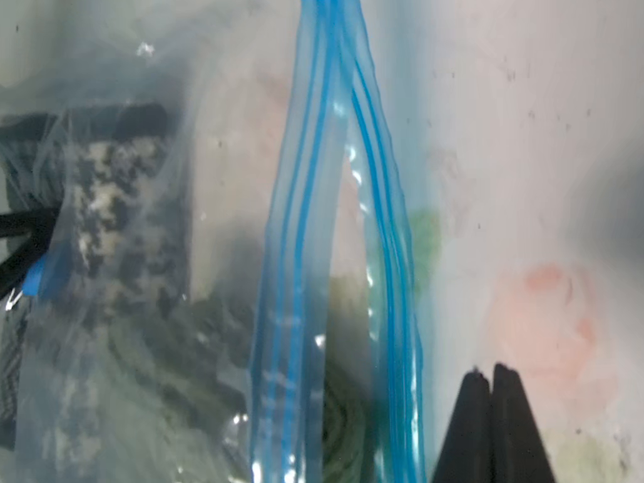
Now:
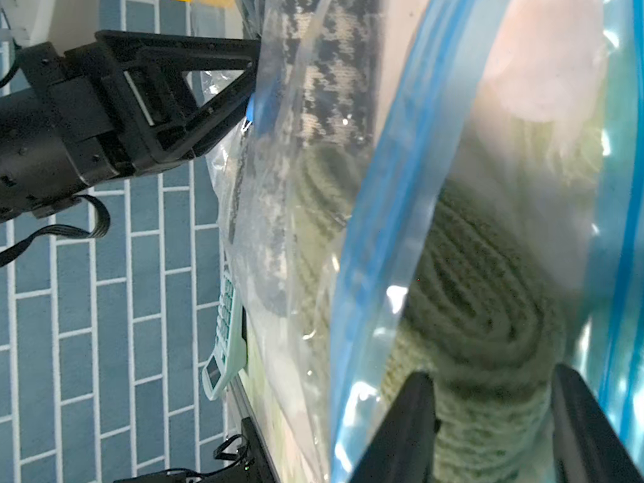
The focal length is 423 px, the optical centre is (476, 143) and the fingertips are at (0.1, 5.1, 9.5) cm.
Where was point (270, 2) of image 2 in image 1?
[59, 174]
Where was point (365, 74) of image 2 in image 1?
[175, 229]
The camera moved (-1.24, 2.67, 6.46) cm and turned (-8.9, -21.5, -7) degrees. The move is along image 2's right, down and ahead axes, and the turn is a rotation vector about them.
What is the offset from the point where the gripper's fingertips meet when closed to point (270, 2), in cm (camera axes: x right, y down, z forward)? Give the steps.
In image 1: (59, 174)
Lens distortion: small, but non-square pixels can throw off triangulation
Depth by eye ~ 23.8 cm
Right of the camera ~ -11.7 cm
Down from the camera ~ -7.4 cm
From the fingertips = (right, down, depth) - fingertips = (-11.7, -7.4, 23.8) - (0.1, 5.1, 9.5) = (-11.8, -12.5, 14.3) cm
Would the fingertips close on that exact spot? no
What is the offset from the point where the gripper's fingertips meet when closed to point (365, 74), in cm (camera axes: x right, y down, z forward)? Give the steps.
In image 1: (175, 229)
Lens distortion: small, but non-square pixels can throw off triangulation
Depth by eye ~ 20.9 cm
Right of the camera ~ -5.5 cm
Down from the camera ~ -3.2 cm
From the fingertips = (right, down, depth) - fingertips = (-5.5, -3.2, 20.9) - (0.1, 5.1, 9.5) = (-5.6, -8.3, 11.4) cm
Would the fingertips close on that exact spot? no
